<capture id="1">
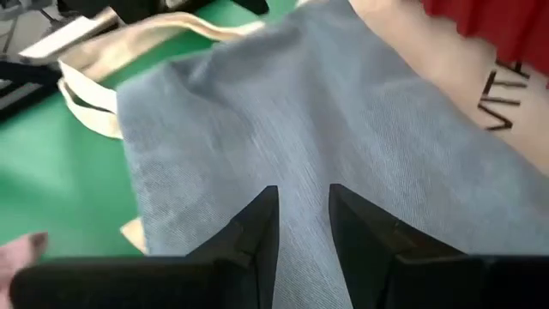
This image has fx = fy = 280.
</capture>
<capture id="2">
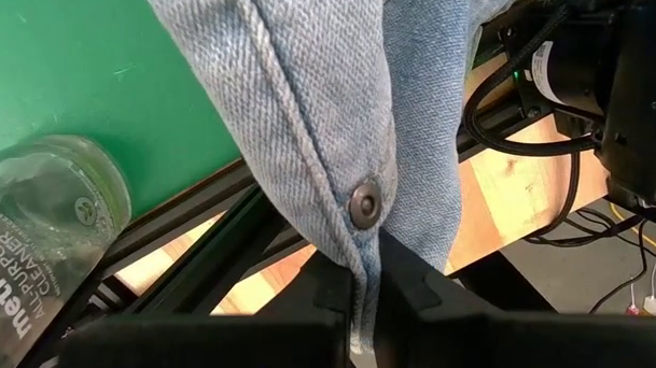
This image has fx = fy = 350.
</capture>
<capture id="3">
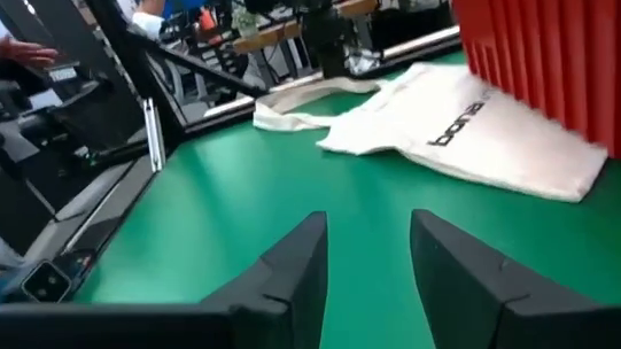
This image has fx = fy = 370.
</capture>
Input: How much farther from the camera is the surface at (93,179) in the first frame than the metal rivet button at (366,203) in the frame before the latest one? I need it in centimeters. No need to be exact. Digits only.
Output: 18
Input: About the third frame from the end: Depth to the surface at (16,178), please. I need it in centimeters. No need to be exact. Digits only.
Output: 30
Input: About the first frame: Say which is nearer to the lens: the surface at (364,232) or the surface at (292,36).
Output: surface at (364,232)
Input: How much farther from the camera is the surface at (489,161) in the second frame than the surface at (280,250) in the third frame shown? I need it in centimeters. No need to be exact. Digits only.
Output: 18
